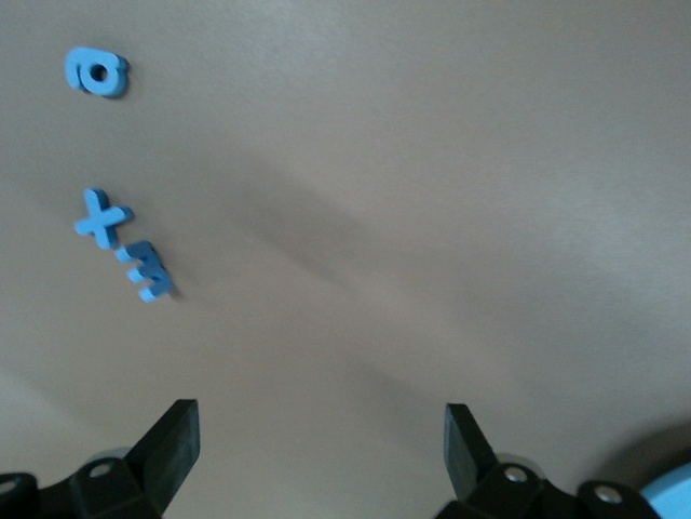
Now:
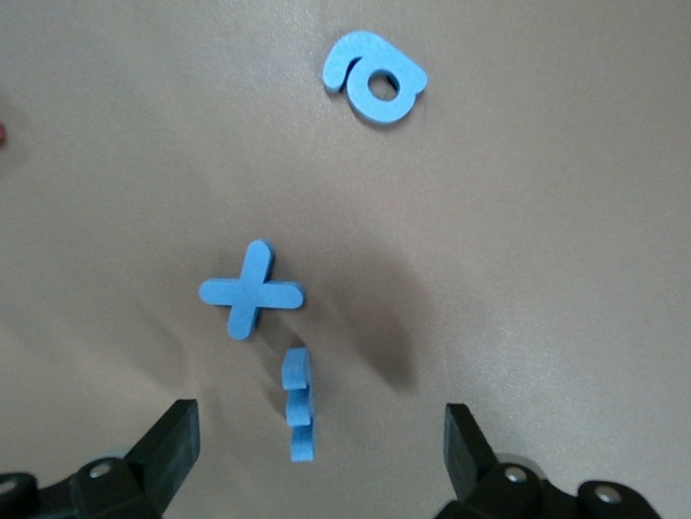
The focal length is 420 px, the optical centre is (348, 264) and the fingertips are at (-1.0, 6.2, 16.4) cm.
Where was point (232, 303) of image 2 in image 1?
[93, 229]
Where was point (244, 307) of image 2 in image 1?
[100, 229]
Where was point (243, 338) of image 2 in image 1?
[108, 247]
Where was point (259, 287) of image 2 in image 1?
[100, 214]
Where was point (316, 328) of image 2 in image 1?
[146, 226]
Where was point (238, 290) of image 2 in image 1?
[90, 221]
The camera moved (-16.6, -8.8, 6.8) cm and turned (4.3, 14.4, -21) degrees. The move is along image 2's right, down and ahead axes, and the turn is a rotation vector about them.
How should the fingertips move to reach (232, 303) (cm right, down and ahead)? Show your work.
Same point in image 1: (93, 229)
Lens distortion: small
With the camera's turn undone = (93, 229) rotated by (-4.3, -14.4, 21) degrees = (-41, 128)
Disparity in x = -41 − 232 = -273 px
Pixels from centre = -41 − 348 = -389 px
Depth = (focal length × move right − pixels from centre × move ahead) / disparity = (420 × (-16.6) − (-389) × 6.8) / (-273) = (-6972 − (-2645.2)) / (-273) = -4326.8 / (-273) = 15.8 cm
Right of the camera = (x − centre x) × depth / focal length = (232 − 348) × 15.8 / 420 = -4.4 cm
Down from the camera = (y − centre y) × depth / focal length = (303 − 264) × 15.8 / 420 = 1.5 cm
From the fingertips = (right, down, depth) − fingertips = (-4.4, 1.5, 15.8) − (-1.0, 6.2, 16.4) = (-3.4, -4.7, -0.6) cm
Between the fingers? no
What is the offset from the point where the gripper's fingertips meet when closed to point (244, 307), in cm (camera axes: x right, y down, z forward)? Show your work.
Same point in image 1: (100, 229)
Lens distortion: small
With the camera's turn undone = (100, 229) rotated by (-4.3, -14.4, 21) degrees = (-32, 132)
Disparity in x = -32 − 244 = -276 px
Pixels from centre = -32 − 348 = -380 px
Depth = (focal length × move right − pixels from centre × move ahead) / disparity = (420 × (-16.6) − (-380) × 6.8) / (-276) = (-6972 − (-2584)) / (-276) = -4388 / (-276) = 15.9 cm
Right of the camera = (x − centre x) × depth / focal length = (244 − 348) × 15.9 / 420 = -3.9 cm
Down from the camera = (y − centre y) × depth / focal length = (307 − 264) × 15.9 / 420 = 1.6 cm
From the fingertips = (right, down, depth) − fingertips = (-3.9, 1.6, 15.9) − (-1.0, 6.2, 16.4) = (-2.9, -4.6, -0.5) cm
Between the fingers? no
